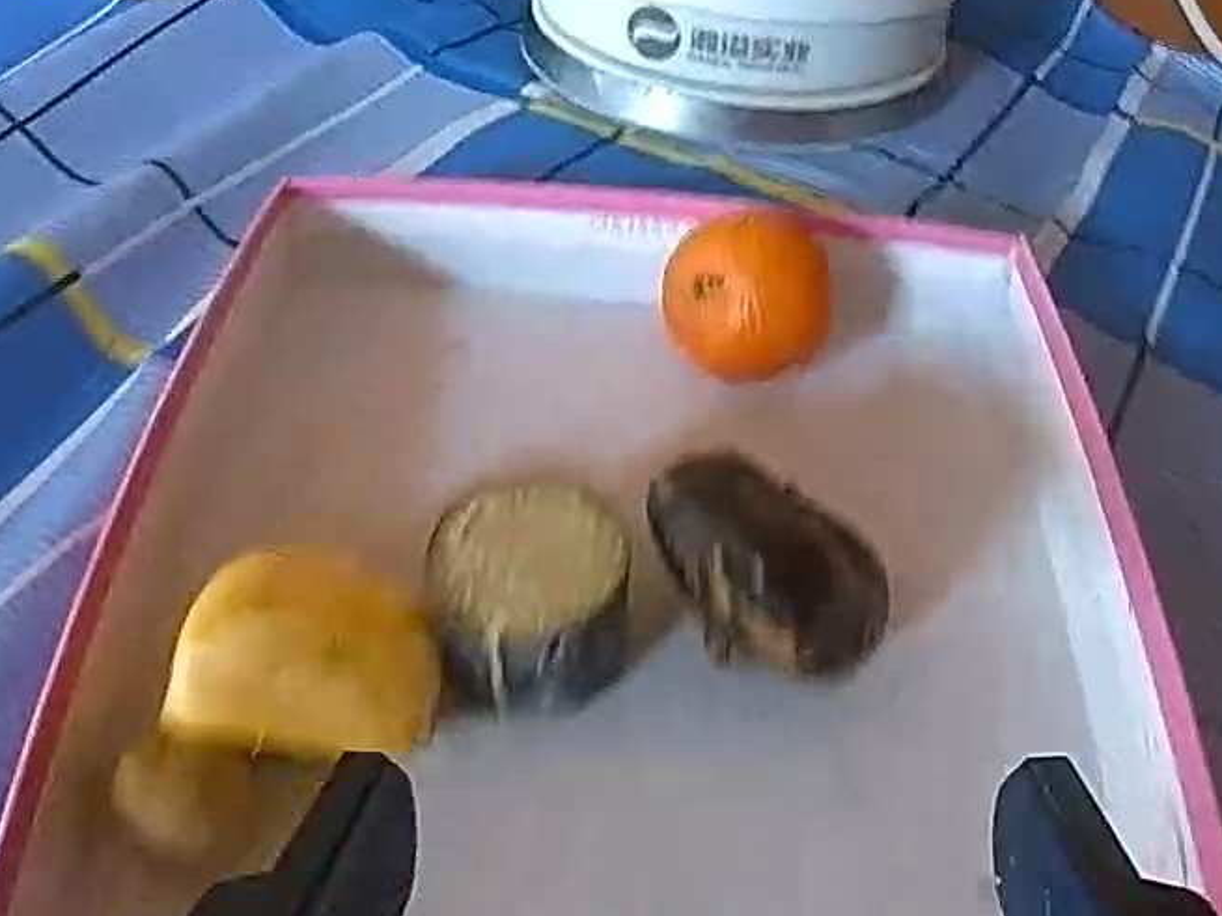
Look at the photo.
Prompt: If the yellow fruit seen at (301, 655) is towed to the left on screen, is it being pulled toward the round cut-topped fruit seen at (528, 594)?
1) yes
2) no
Response: 2

Prompt: If the camera photo were rotated 360 degrees, which side of the dark brown fruit seen at (771, 562) would the yellow fruit seen at (301, 655) appear on: right or left?
1) left
2) right
Response: 1

Prompt: If the camera turned away from the pink-rimmed white tray seen at (1120, 560) by mistake, from which edge of the view would the pink-rimmed white tray seen at (1120, 560) leave, left or right?
1) left
2) right
Response: 2

